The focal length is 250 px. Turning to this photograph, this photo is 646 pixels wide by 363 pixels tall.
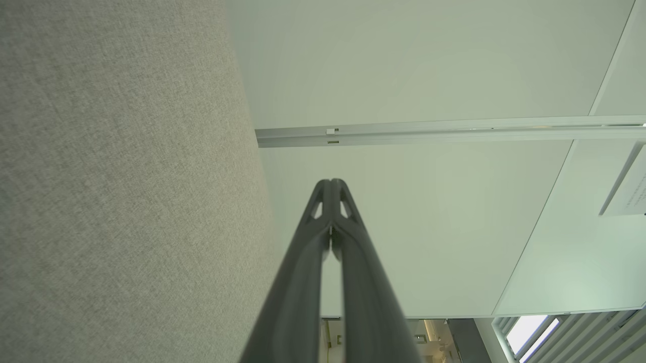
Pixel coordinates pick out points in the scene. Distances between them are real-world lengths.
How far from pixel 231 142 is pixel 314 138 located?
47.3cm

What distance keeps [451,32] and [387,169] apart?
0.419 meters

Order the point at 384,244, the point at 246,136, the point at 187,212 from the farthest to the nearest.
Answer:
the point at 384,244, the point at 246,136, the point at 187,212

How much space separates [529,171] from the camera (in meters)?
0.811

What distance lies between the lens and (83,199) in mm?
132

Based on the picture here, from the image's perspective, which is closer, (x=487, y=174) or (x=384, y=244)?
(x=487, y=174)

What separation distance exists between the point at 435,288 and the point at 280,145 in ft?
3.247

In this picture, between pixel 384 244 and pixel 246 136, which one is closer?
pixel 246 136

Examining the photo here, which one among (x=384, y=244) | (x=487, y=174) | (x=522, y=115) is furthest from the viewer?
(x=384, y=244)

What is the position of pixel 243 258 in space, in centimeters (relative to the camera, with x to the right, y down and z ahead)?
(-11.0, 12.2, 33.5)

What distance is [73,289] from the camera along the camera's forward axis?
126 mm

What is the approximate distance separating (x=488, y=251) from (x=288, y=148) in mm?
924

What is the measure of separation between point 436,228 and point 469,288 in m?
0.448

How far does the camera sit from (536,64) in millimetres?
633

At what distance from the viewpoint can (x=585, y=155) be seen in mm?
771

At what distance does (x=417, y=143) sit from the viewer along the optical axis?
77.8 centimetres

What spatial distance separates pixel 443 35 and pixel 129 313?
76.7 centimetres

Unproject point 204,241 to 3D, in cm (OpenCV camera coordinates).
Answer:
(-11.9, 7.1, 24.5)

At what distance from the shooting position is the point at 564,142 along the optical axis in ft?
2.463

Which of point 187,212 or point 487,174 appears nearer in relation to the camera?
point 187,212

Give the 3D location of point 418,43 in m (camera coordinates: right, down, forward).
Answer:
(0.244, -0.326, 0.625)

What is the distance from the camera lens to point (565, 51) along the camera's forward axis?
61.1 cm

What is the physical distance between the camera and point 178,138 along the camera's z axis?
0.212 metres
